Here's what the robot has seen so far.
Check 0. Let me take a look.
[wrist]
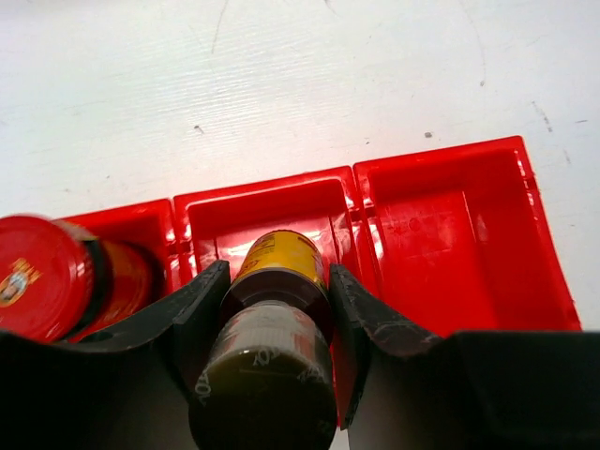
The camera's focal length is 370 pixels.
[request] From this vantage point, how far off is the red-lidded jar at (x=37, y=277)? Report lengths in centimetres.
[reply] 17.4 cm
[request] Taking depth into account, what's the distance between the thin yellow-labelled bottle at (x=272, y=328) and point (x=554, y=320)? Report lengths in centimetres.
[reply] 24.1 cm
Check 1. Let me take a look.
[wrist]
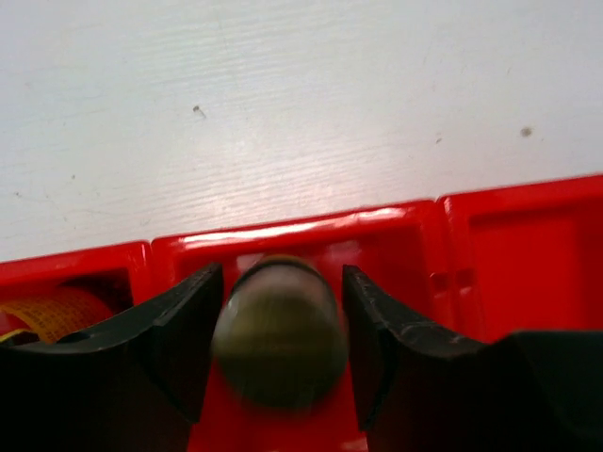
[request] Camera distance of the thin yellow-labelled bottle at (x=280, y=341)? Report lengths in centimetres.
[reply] 8.8 cm
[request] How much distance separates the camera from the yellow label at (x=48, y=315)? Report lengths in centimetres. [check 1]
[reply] 14.2 cm
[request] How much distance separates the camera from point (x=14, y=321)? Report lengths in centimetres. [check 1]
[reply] 13.5 cm
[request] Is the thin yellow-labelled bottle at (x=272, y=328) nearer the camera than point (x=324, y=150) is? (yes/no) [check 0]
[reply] yes
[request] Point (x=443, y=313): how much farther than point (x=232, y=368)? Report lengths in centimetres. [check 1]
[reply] 6.6 cm
